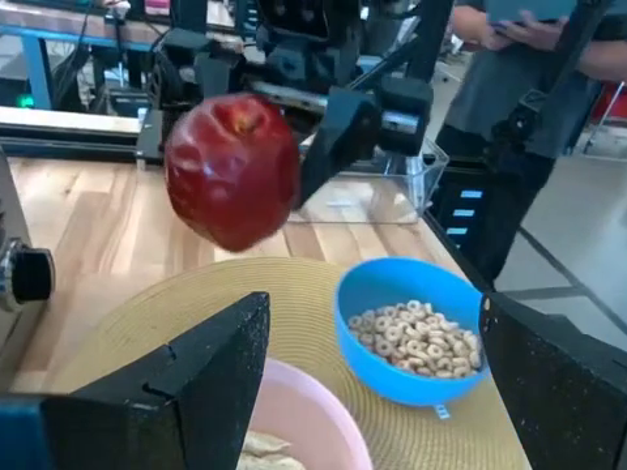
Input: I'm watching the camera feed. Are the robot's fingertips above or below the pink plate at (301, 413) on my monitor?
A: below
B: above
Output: B: above
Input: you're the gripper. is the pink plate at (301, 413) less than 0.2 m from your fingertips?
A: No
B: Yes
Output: A: No
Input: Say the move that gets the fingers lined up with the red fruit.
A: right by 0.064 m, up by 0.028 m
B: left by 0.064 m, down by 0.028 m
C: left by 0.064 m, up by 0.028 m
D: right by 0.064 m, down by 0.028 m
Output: C: left by 0.064 m, up by 0.028 m
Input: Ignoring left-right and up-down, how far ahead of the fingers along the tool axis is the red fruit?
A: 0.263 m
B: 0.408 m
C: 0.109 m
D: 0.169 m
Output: C: 0.109 m
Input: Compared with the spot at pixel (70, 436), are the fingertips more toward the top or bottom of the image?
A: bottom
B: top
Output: B: top
